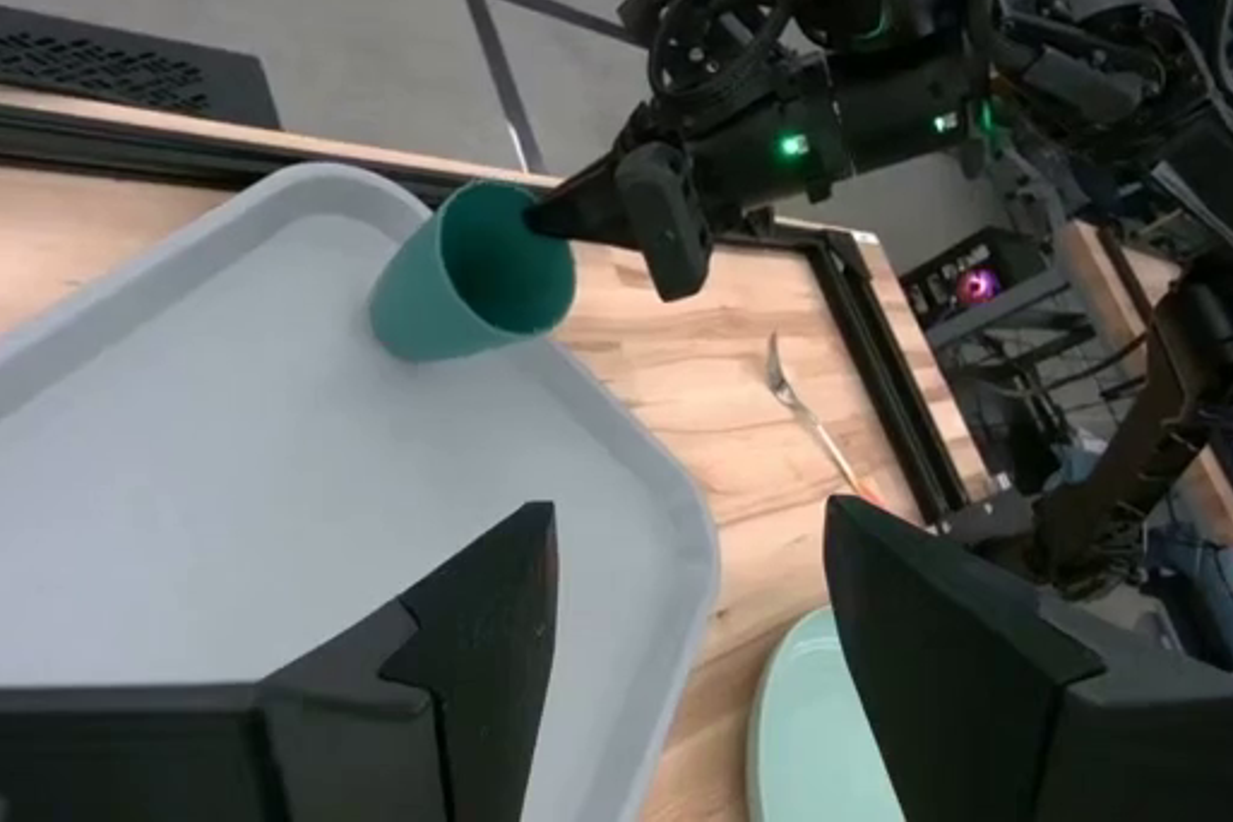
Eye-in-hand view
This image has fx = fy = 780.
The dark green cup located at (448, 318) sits 38.0 cm from the camera.
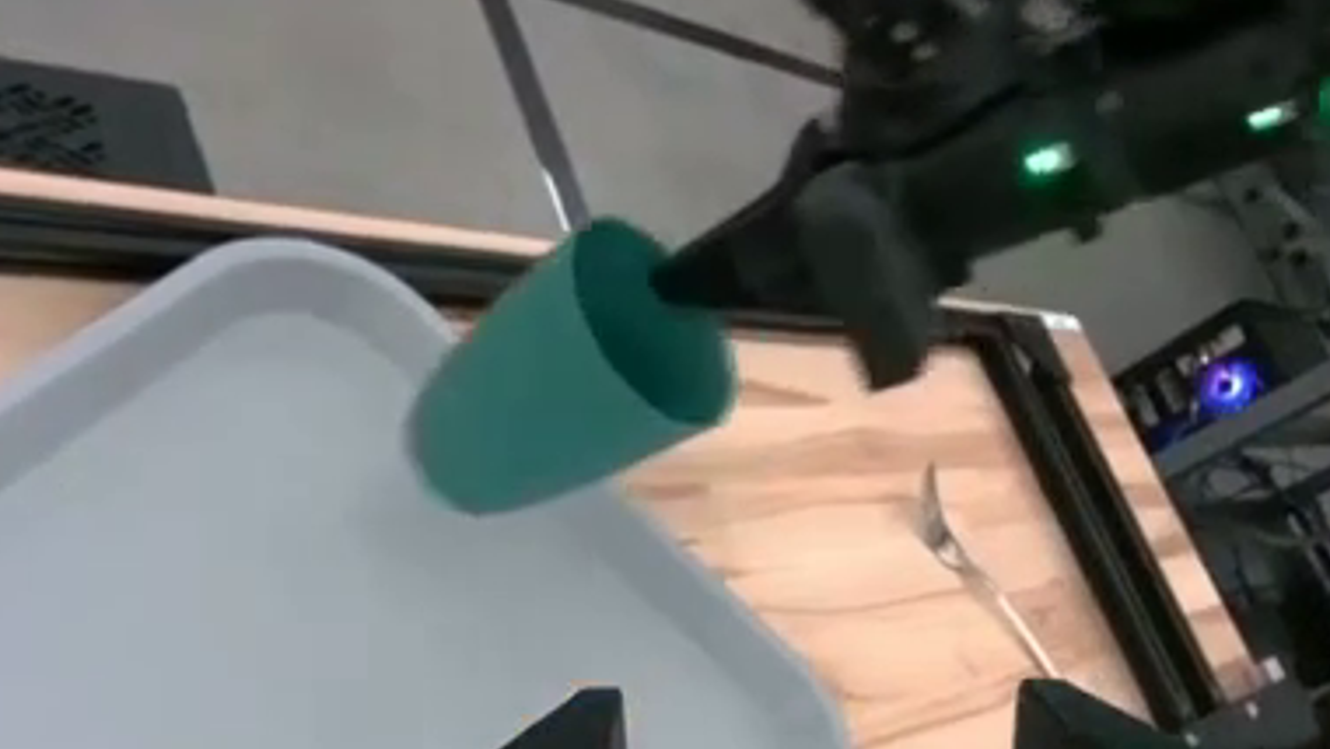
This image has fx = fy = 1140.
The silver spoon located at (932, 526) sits 69.2 cm from the camera.
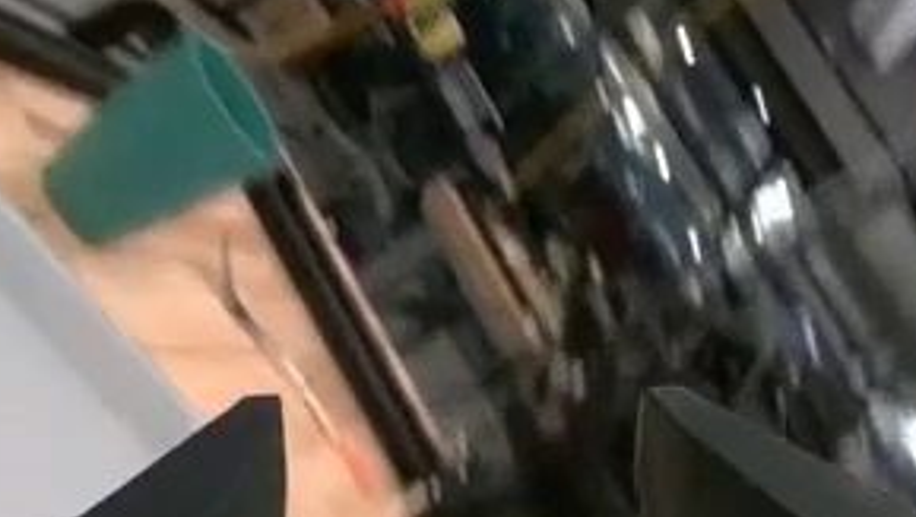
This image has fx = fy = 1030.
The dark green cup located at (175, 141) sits 48.5 cm from the camera.
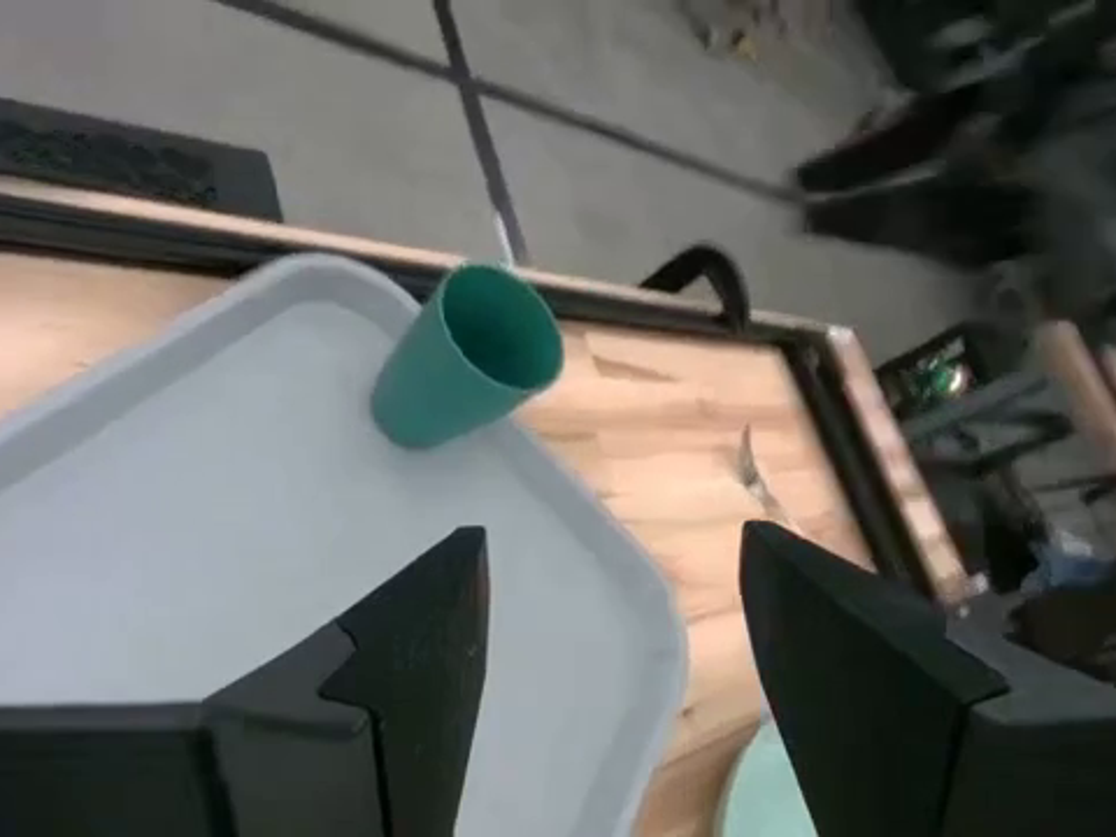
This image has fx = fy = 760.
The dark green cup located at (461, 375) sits 37.4 cm from the camera.
